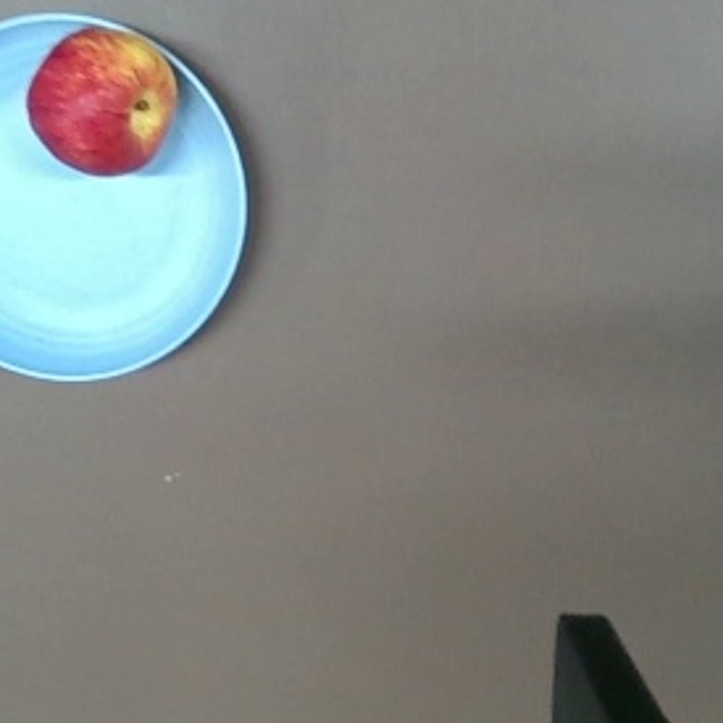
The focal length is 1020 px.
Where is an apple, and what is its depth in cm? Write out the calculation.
Position in the image: (106, 90)
Endpoints: (71, 163), (136, 34)
Size in the image = √((136 - 71)² + (163 - 34)²) = 144 px
Real size ≈ 7.2 cm
Depth = focal length · real size / size in the image = 1020 · 7.2 / 144 = 51.0 cm
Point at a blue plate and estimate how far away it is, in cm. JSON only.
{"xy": [64, 274], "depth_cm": 57.8}
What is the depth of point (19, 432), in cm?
60.3
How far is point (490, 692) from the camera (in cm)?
62.4
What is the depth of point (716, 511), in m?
0.60
